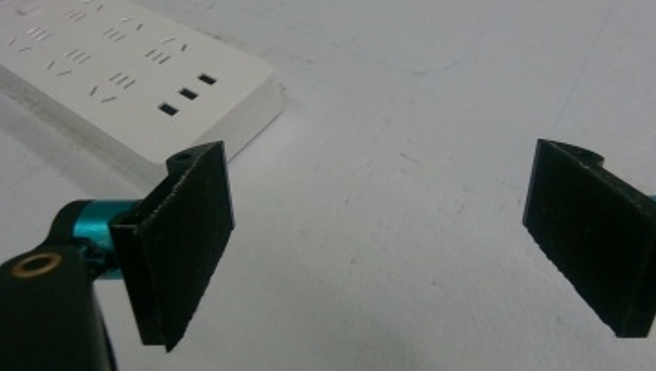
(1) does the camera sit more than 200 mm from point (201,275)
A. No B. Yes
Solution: A.
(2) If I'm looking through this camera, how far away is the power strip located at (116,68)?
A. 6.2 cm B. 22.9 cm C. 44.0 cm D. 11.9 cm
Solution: B.
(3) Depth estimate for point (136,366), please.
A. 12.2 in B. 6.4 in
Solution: B.
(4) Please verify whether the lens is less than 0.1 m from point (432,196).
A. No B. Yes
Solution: A.
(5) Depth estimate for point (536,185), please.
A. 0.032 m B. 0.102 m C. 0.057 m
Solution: B.
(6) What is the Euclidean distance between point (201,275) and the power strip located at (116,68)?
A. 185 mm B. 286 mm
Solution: A.
